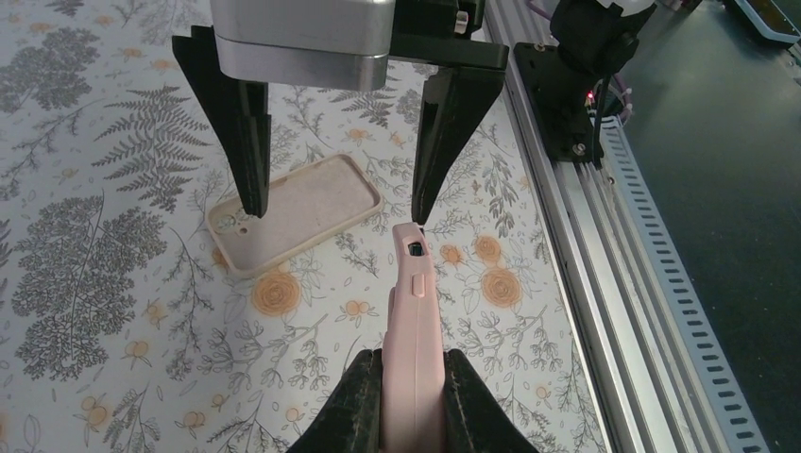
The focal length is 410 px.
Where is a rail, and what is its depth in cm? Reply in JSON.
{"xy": [567, 264], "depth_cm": 41.1}
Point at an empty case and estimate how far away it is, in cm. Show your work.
Position in the image: (298, 212)
Endpoints: (219, 249), (363, 174)
Apparent size = √((363 − 219)² + (249 − 174)²) = 162 px
Actual size ≈ 15.2 cm
Depth = focal length × actual size ÷ apparent size = 410 × 15.2 ÷ 162 = 38.5 cm
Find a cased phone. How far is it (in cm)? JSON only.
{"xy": [413, 311], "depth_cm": 9.3}
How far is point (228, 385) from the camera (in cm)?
30.2
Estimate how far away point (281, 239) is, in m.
0.365
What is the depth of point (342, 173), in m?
0.410
